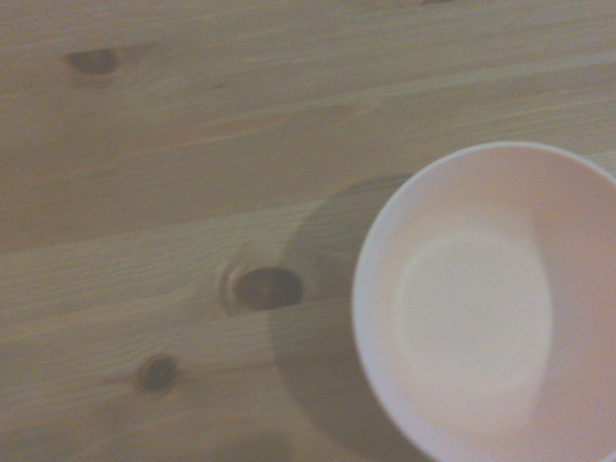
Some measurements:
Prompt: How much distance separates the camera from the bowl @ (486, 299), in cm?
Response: approximately 26.7 cm

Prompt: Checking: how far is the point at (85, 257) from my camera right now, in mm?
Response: approximately 267 mm

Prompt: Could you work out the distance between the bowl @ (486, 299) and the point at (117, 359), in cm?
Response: approximately 16.8 cm

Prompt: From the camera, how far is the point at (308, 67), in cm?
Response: approximately 29.3 cm

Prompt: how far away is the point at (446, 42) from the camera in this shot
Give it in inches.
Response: approximately 11.8 in

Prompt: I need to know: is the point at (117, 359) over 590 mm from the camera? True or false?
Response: false

